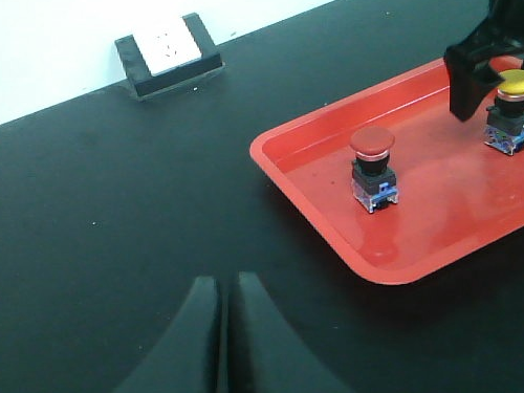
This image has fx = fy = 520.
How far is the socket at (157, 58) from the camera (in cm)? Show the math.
Real span ≈ 14.5 cm
Edge pixels: (125, 70), (211, 39)
Span in pixels = √((211 - 125)² + (70 - 39)²) = 91 px
Depth = focal length · real span / span in pixels = 520 · 14.5 / 91 = 82.9 cm
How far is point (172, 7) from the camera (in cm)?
84.9
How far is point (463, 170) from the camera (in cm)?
51.0
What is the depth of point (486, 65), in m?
0.46
